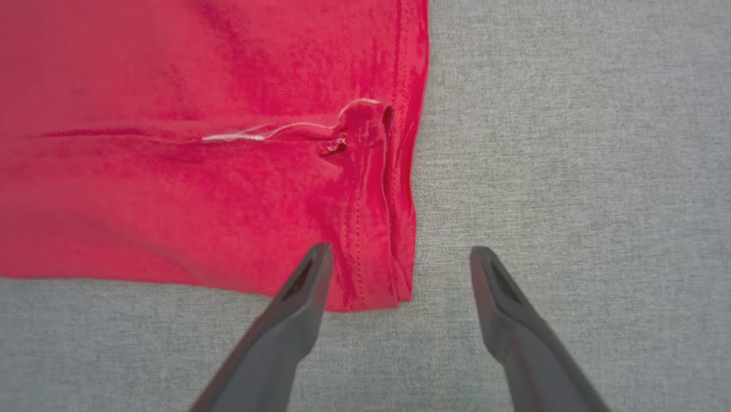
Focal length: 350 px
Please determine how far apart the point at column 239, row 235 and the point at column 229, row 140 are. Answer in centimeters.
about 4.2cm
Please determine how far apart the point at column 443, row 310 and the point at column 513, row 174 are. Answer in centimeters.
about 6.6cm
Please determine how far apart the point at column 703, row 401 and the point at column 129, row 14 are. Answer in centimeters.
about 31.4cm
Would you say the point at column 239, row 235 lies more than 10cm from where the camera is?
yes
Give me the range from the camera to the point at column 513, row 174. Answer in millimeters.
about 148mm
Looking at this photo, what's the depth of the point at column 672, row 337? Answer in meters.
about 0.130m
